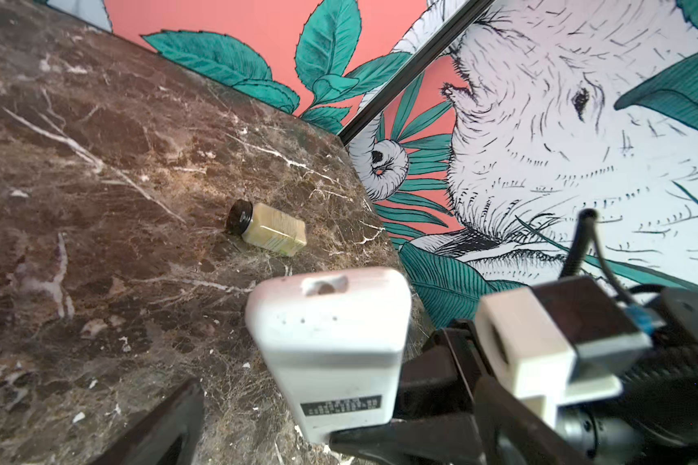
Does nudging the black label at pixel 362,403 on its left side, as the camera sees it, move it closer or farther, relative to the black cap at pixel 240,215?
Farther

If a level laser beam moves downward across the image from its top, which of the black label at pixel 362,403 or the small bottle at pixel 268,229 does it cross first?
The small bottle

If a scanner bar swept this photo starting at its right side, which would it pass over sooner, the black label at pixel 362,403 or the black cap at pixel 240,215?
The black label

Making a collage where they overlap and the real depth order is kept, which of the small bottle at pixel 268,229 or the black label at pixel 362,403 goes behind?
The small bottle

